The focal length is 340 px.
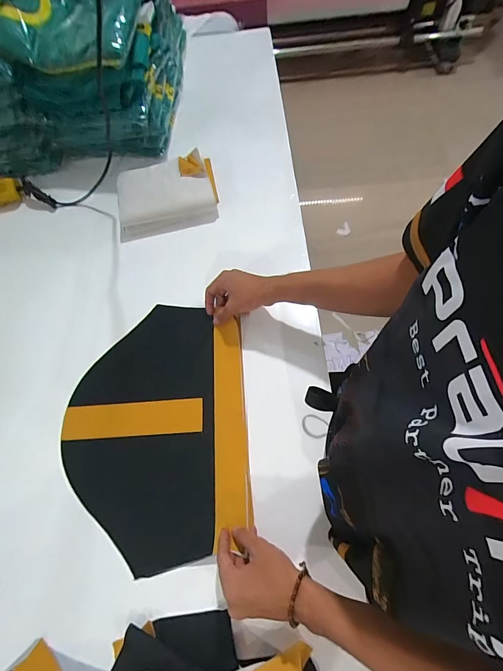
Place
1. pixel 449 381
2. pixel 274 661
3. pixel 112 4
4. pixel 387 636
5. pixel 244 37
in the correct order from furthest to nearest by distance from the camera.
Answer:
pixel 244 37, pixel 112 4, pixel 274 661, pixel 387 636, pixel 449 381

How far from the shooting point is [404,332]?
0.30 m

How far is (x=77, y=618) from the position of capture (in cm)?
45.5

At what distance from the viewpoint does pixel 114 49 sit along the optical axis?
66.7 centimetres

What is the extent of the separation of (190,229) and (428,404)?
63.6 centimetres

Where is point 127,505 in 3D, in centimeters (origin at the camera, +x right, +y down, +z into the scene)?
(-18.2, 25.0, 50.4)

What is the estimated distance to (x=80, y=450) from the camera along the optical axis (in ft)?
1.79

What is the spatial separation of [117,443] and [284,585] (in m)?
0.32

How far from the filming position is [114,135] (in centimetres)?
78.3

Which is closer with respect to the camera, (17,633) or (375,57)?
(17,633)

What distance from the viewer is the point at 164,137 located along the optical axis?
814mm

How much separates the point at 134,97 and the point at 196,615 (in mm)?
919

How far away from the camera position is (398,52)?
208.9cm

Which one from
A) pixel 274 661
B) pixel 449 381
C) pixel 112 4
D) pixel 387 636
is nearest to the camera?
pixel 449 381

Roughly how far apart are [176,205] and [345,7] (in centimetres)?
209.4

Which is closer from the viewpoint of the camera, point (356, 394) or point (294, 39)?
point (356, 394)

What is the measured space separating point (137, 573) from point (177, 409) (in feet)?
0.75

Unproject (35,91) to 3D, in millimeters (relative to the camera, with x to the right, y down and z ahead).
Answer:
(-449, -507, 712)

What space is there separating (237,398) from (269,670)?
0.34 m

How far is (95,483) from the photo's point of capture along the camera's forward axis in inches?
20.47

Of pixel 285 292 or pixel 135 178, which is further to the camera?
pixel 135 178

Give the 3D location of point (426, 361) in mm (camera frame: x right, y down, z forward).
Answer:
(132, 20, 259)

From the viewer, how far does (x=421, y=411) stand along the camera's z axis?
0.832 feet
